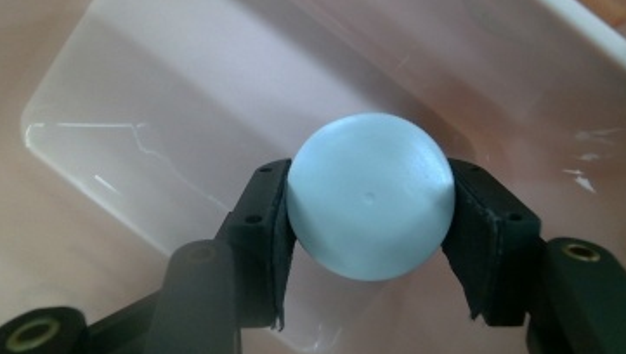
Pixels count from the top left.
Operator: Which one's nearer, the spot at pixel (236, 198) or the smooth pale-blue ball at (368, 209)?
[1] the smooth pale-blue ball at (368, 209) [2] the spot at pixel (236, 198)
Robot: [1] the smooth pale-blue ball at (368, 209)
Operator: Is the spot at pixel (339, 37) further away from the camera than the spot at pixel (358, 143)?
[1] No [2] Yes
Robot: [2] Yes
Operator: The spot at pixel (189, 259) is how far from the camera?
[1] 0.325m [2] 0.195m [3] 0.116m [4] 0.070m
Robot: [4] 0.070m
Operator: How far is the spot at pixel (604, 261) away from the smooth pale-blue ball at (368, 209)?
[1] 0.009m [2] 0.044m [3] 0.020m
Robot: [2] 0.044m
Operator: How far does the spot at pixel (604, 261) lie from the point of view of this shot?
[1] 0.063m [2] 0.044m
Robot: [1] 0.063m
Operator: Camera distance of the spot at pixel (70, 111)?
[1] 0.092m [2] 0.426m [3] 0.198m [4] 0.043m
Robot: [3] 0.198m
